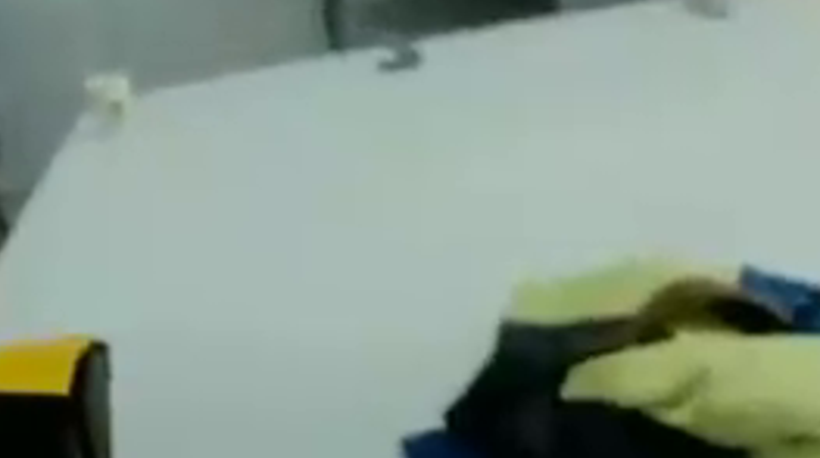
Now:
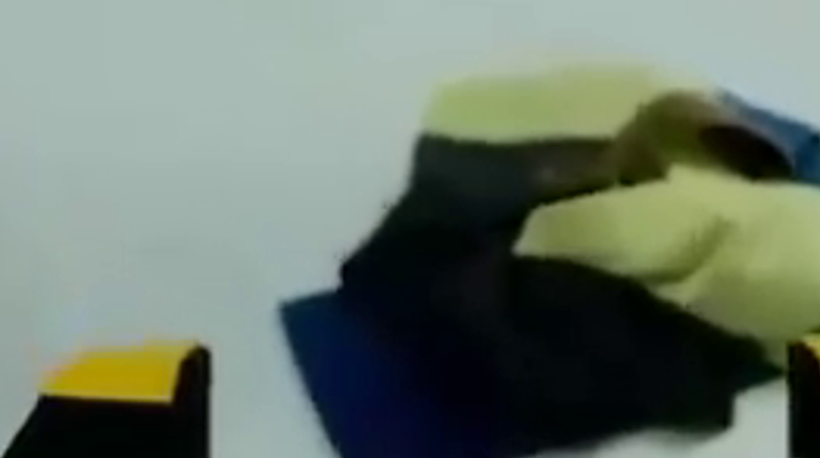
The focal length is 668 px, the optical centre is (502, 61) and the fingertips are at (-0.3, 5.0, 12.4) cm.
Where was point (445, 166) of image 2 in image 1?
[515, 342]
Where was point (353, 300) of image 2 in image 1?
[454, 434]
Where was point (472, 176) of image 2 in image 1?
[533, 347]
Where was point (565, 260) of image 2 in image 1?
[593, 399]
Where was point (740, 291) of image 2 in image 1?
[718, 414]
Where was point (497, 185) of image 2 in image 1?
[549, 352]
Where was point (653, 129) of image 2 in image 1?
[666, 305]
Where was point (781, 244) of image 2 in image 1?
[753, 380]
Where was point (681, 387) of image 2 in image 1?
out of view
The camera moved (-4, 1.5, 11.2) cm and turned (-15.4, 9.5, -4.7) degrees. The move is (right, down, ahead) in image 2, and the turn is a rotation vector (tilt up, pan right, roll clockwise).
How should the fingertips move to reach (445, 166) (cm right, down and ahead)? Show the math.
In image 1: (515, 342)
Lens distortion: significant, but it mostly cancels in the depth
Corrected for the turn = (515, 342) rotated by (15.4, -9.5, 4.7) degrees = (391, 146)
Shift in x = 391 - 445 = -54 px
Pixels from centre = 391 - 502 = -111 px
Depth = (focal length * move right - pixels from centre * move ahead) / shift = (668 * (-4) - (-111) * 11.2) / (-54) = (-2672 - (-1243.2)) / (-54) = -1428.8 / (-54) = 26.5 cm
Right of the camera = (x - centre x) * depth / focal length = (445 - 502) * 26.5 / 668 = -2.3 cm
Down from the camera = (y - centre y) * depth / focal length = (166 - 61) * 26.5 / 668 = 4.2 cm
From the fingertips = (right, down, depth) - fingertips = (-2.3, 4.2, 26.5) - (-0.3, 5.0, 12.4) = (-2.0, -0.8, 14.1) cm
Would the fingertips close on that exact spot? no
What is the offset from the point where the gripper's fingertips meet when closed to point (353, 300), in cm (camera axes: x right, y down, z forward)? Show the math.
In image 1: (454, 434)
Lens distortion: too large to triangulate
Estimated depth ~ 24.3 cm
Right of the camera ~ -5.8 cm
Down from the camera ~ 9.3 cm
From the fingertips = (right, down, depth) - fingertips = (-5.8, 9.3, 24.3) - (-0.3, 5.0, 12.4) = (-5.5, 4.3, 11.9) cm
Would the fingertips close on that exact spot? no
